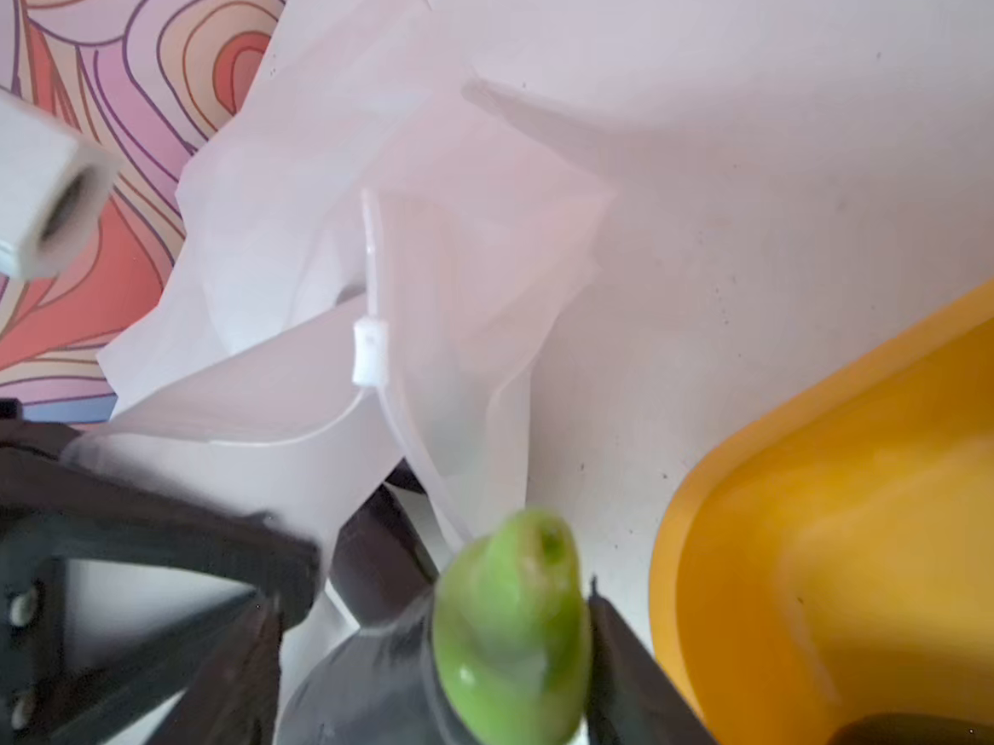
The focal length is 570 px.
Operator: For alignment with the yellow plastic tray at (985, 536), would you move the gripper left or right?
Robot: Right.
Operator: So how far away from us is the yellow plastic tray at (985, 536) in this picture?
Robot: Around 174 mm.
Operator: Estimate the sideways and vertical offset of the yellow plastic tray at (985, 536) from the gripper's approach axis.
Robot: Right 168 mm, down 49 mm.
